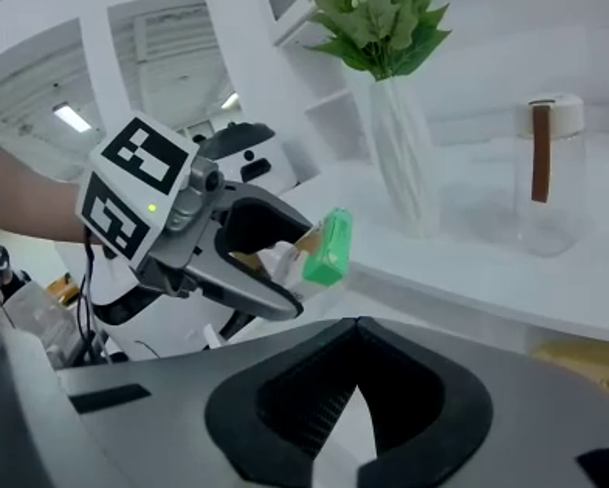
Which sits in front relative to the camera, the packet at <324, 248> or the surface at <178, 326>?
The packet at <324, 248> is closest.
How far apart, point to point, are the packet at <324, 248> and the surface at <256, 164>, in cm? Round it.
Straight line: 104 cm.
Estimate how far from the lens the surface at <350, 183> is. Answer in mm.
That's 615 mm.
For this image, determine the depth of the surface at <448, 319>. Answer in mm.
I'd estimate 307 mm.
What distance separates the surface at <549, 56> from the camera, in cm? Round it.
Looks like 25 cm.
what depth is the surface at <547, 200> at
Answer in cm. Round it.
I'd say 13 cm.
